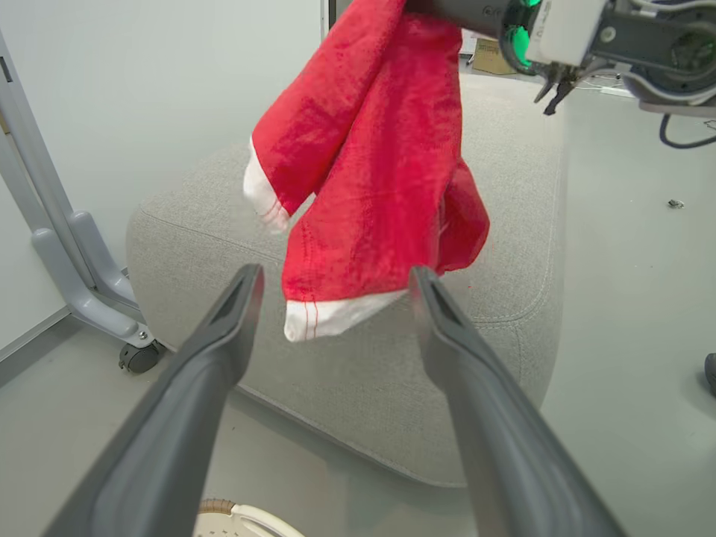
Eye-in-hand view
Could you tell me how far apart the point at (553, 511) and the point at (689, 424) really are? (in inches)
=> approximately 31.6 inches
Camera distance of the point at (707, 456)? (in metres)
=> approximately 0.585 metres
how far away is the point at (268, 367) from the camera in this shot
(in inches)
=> approximately 16.9 inches
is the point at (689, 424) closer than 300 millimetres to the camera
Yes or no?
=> no
